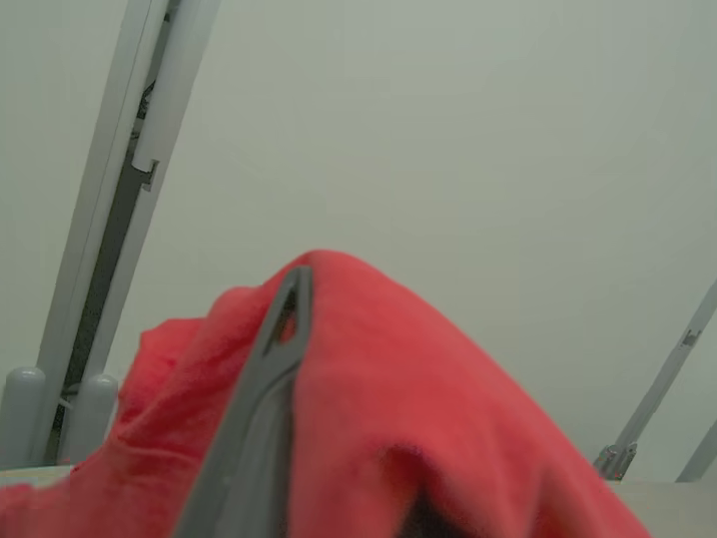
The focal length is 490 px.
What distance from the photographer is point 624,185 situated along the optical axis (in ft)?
2.486

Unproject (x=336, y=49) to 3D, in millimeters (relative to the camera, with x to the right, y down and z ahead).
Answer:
(-23, -226, 499)

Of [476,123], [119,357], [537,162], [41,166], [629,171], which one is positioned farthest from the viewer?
[629,171]

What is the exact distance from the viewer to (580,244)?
772 mm

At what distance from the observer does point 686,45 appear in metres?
0.693

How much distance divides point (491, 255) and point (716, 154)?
1.459 feet

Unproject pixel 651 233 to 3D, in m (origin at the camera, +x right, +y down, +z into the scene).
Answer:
(0.480, -0.058, 0.833)

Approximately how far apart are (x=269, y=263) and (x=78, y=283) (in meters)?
0.205

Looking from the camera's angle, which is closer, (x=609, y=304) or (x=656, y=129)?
(x=656, y=129)

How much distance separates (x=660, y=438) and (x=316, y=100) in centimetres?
99.5

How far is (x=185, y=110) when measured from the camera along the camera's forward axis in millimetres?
463

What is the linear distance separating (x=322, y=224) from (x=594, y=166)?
0.413m

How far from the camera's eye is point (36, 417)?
52.2 centimetres

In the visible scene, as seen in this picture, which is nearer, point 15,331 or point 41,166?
point 41,166

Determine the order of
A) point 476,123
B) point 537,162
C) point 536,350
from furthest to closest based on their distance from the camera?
point 536,350 > point 537,162 > point 476,123

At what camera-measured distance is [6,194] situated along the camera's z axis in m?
0.428

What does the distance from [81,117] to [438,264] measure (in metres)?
0.456

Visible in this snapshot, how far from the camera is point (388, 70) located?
53.1cm

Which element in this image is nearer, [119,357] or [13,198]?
[13,198]

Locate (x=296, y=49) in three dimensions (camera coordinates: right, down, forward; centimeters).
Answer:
(-6.3, -22.0, 48.3)

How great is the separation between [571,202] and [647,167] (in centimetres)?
14.7

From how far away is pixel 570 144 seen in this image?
2.233 ft

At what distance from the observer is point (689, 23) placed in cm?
67.7
